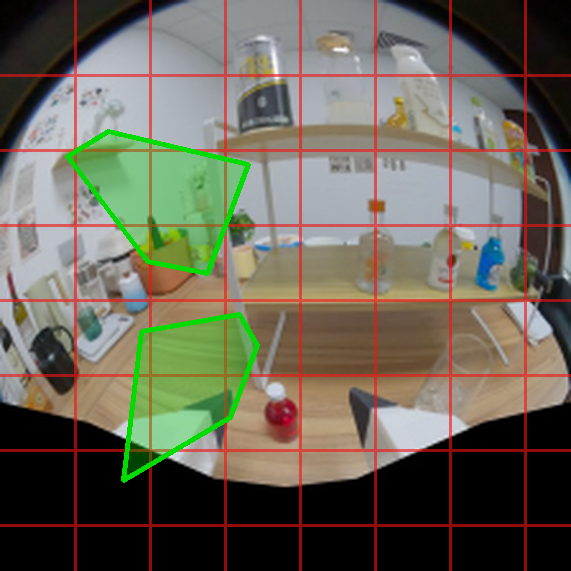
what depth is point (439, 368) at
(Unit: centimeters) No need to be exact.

17 cm.

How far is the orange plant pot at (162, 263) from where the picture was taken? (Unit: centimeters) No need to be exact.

60 cm.

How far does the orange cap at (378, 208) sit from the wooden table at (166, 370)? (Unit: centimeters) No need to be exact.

42 cm.

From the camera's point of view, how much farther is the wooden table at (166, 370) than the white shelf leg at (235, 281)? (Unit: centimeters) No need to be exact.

13 cm.

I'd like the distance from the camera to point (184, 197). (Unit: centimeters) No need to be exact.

125 cm.

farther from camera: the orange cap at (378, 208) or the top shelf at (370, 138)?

The orange cap.

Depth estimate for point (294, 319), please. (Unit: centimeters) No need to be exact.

47 cm.

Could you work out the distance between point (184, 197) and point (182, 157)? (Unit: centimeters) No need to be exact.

29 cm.

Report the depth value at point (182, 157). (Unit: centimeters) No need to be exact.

116 cm.

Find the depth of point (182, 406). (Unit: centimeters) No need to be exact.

28 cm.

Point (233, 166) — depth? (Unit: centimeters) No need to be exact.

183 cm.

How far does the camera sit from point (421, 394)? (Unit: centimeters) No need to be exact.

19 cm.

